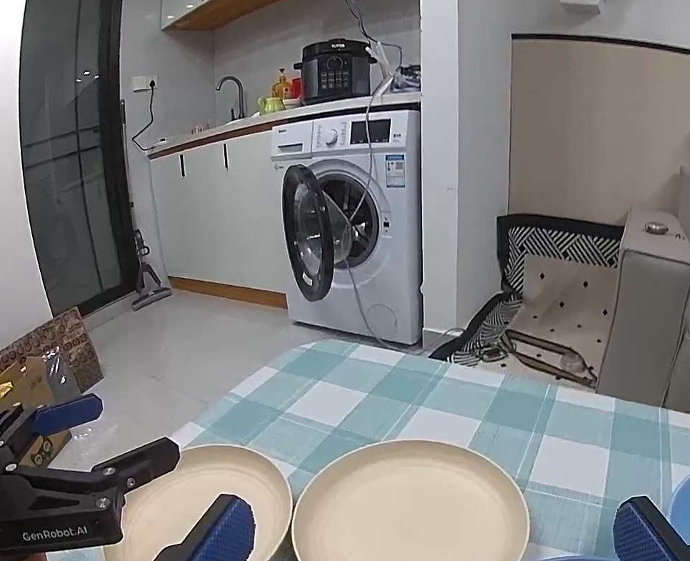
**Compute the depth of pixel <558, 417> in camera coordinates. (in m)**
0.44 metres

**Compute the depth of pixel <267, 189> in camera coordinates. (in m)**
1.91 metres

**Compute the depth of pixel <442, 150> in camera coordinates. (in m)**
1.32 metres

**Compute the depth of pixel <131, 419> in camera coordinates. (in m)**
1.37 metres

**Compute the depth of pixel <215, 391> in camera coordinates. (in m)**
1.48 metres

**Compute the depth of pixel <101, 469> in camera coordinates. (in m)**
0.17 metres

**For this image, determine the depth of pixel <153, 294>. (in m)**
2.53 metres

